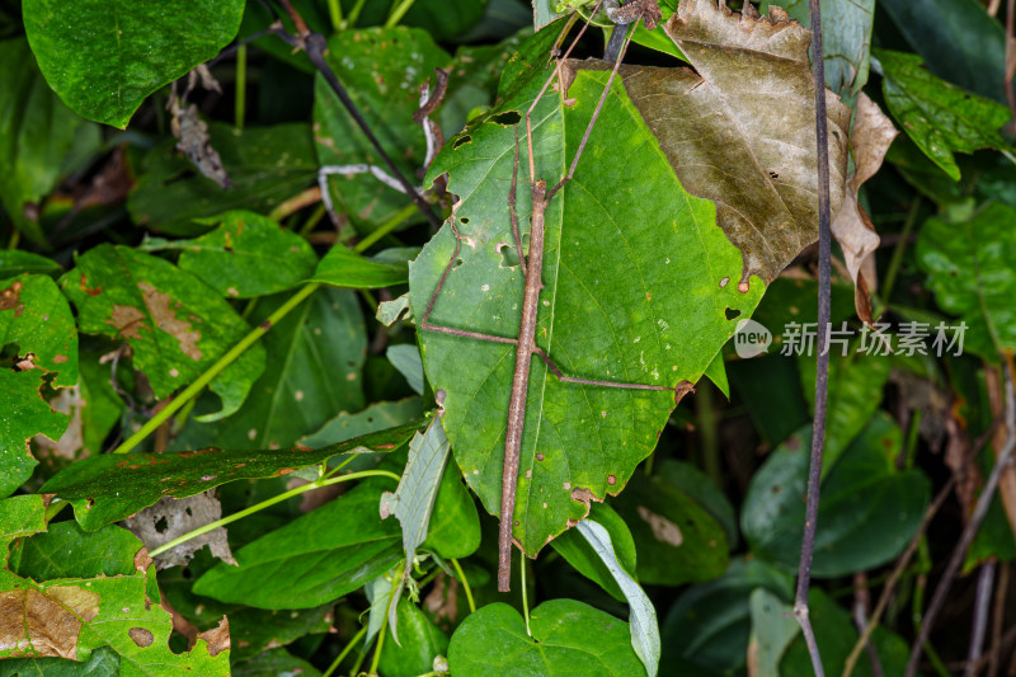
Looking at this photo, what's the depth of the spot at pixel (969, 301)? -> 0.294 m
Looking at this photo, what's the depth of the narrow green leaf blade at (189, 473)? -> 0.184 m
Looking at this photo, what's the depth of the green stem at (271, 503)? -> 0.193 m
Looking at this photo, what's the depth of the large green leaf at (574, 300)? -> 0.196 m
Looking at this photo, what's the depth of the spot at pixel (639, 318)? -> 0.190 m
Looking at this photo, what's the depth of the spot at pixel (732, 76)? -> 0.190 m
